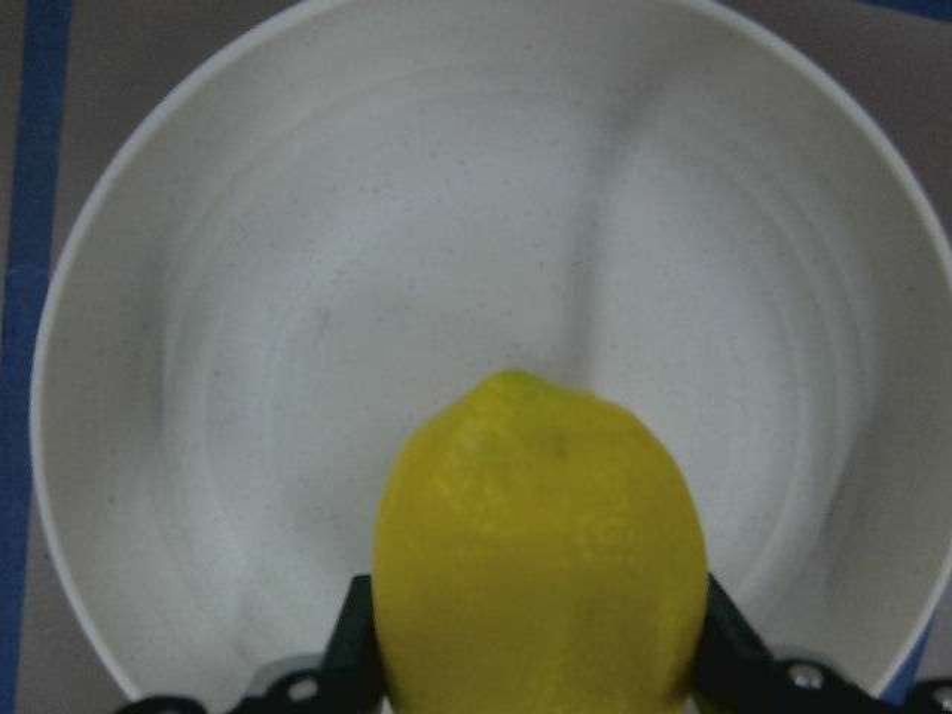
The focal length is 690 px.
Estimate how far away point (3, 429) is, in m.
0.17
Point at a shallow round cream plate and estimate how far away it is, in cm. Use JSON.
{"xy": [394, 201], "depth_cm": 15.6}
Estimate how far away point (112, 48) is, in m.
0.15
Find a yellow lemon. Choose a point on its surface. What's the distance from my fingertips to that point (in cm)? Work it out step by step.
Where the fingertips would meet: at (529, 606), depth ≈ 16.0 cm
Yellow lemon: at (540, 564), depth ≈ 12.5 cm
Ahead = object depth − fingertip depth = 12.5 − 16.0 = -3.5 cm
Right of the fingertips ≈ -0.1 cm
Down from the fingertips ≈ -2.0 cm
Total distance = √(ahead² + right² + down²) = √((-3.5)² + (-0.1)² + (-2.0)²) = 4.0 cm
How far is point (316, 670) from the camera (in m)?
0.12
